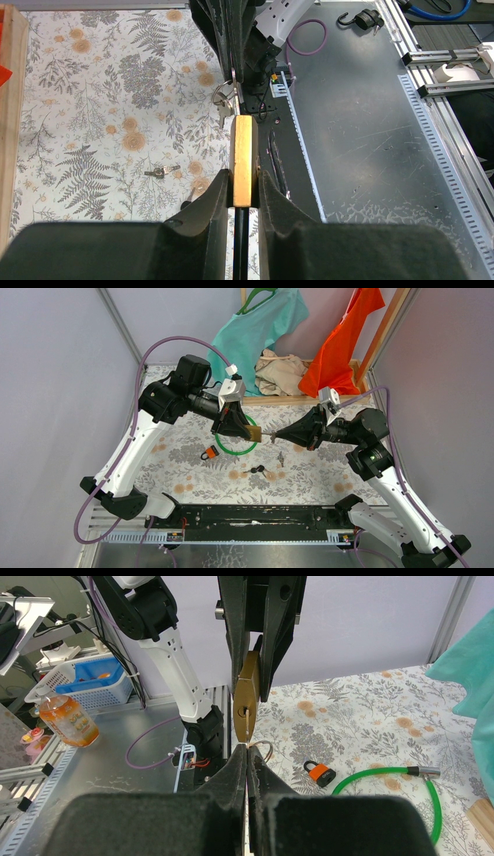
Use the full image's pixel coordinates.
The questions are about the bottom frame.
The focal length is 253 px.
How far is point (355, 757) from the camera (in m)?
0.595
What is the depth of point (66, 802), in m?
0.615
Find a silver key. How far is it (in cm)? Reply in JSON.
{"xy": [247, 723], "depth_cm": 18.5}
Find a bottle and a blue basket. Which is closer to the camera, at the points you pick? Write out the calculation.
Bottle: at (67, 719), depth ≈ 68.1 cm
Blue basket: at (96, 680), depth ≈ 81.8 cm
Compare the depths: 68.1 < 81.8
Closer: bottle
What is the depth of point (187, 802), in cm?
3.3
